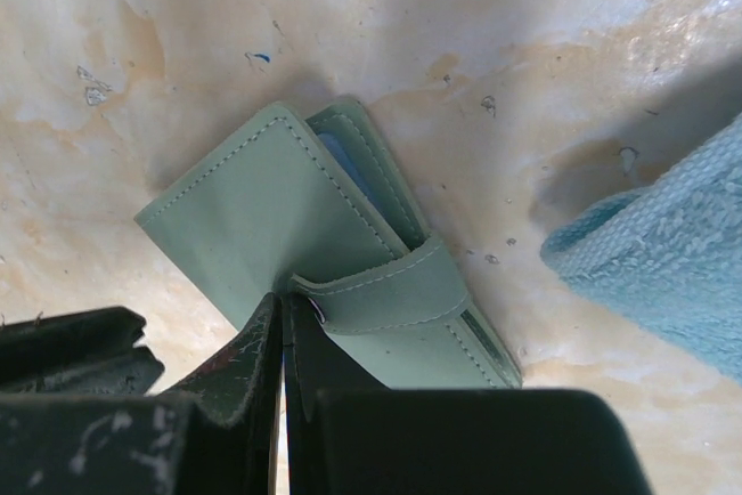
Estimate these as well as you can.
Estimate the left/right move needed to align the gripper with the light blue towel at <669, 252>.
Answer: 0.069 metres right.
